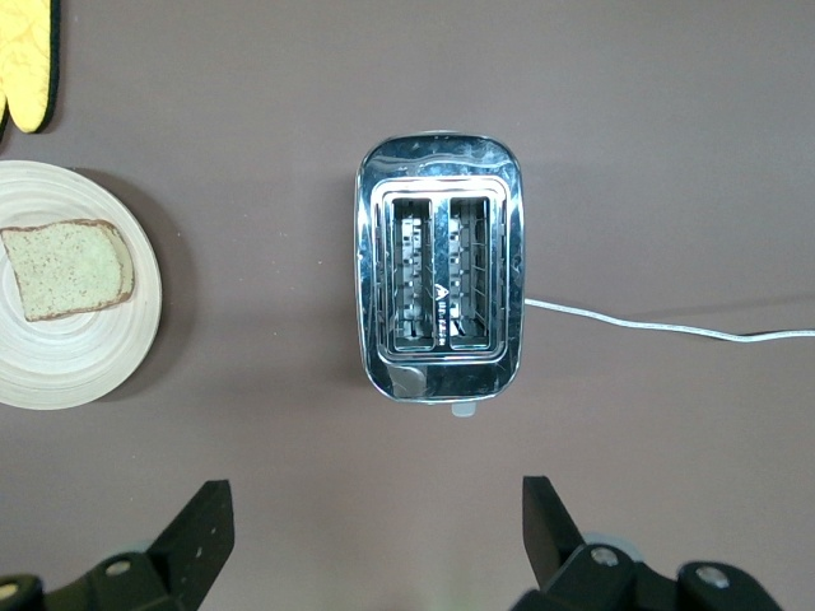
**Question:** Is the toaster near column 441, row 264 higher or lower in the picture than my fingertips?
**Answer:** higher

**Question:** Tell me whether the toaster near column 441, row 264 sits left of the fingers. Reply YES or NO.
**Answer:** NO

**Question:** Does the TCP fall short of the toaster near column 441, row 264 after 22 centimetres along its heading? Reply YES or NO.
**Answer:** YES

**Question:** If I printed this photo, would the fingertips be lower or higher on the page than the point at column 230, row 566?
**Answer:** higher

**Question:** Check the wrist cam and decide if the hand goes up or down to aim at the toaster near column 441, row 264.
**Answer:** up

